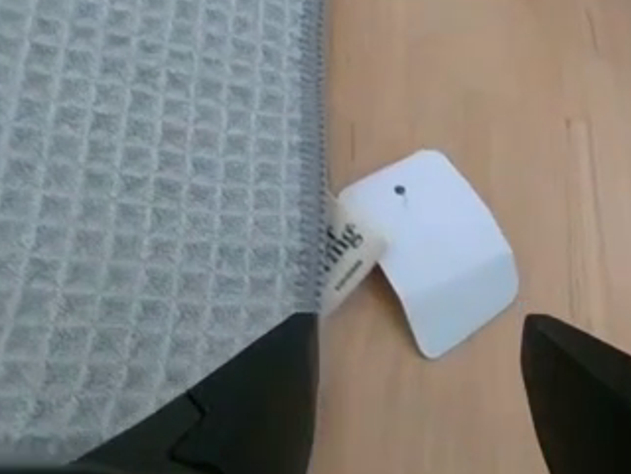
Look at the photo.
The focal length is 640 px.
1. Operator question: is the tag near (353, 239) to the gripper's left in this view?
yes
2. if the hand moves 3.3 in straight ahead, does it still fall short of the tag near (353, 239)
no
